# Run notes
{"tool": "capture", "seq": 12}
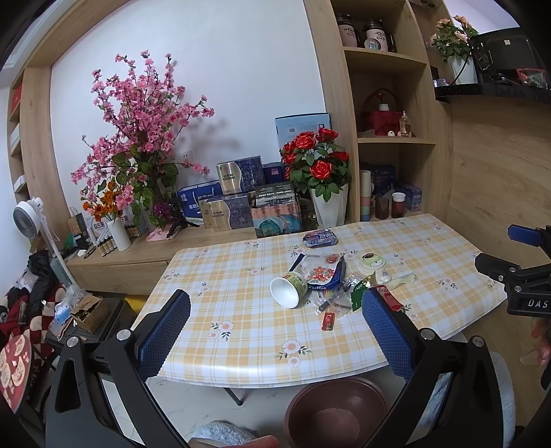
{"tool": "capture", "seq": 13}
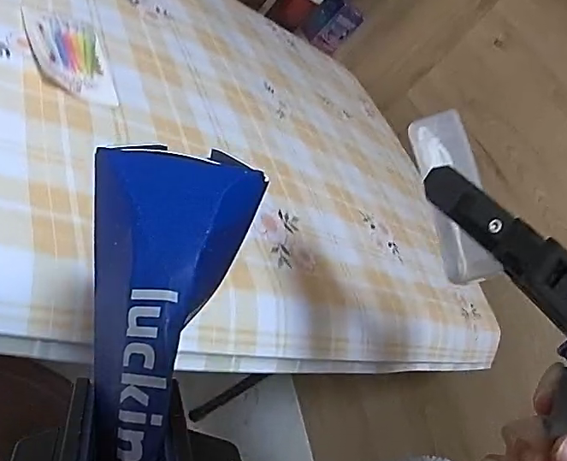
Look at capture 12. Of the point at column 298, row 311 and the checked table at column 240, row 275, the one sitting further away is the checked table at column 240, row 275.
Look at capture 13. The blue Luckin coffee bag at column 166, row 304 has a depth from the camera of 92 mm.
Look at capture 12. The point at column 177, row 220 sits 1140 mm from the camera.
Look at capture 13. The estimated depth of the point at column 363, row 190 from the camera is 616 mm.
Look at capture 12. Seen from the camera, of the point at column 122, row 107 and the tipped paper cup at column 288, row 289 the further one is the point at column 122, row 107.
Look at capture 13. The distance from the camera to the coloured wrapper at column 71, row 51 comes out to 364 mm.
